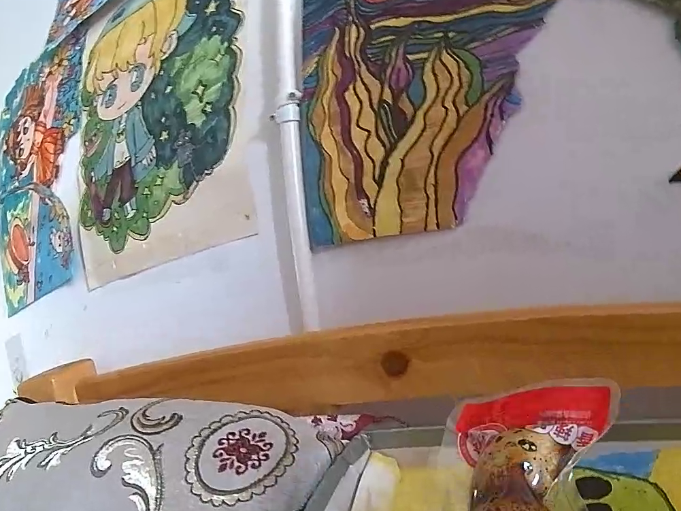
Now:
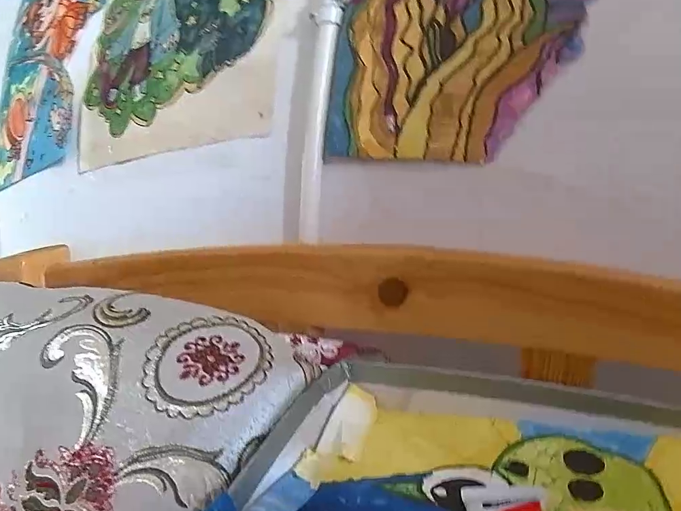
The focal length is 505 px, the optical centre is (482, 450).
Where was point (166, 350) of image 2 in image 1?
[202, 448]
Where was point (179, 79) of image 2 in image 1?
[165, 192]
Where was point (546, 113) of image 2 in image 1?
[502, 168]
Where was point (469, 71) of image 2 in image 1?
[424, 143]
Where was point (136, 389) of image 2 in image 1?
[181, 486]
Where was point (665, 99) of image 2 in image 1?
[607, 130]
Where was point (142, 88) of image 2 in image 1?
[132, 204]
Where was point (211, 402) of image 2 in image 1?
[250, 488]
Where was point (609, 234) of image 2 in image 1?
[583, 270]
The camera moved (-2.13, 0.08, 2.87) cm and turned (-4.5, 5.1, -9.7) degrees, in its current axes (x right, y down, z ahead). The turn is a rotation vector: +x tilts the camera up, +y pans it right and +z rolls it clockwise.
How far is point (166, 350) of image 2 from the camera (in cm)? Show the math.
Match in image 1: (202, 448)
Lens distortion: too large to triangulate
Depth ~ 22.6 cm
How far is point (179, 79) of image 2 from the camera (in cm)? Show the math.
Match in image 1: (165, 192)
Lens distortion: too large to triangulate
Depth ~ 29.6 cm
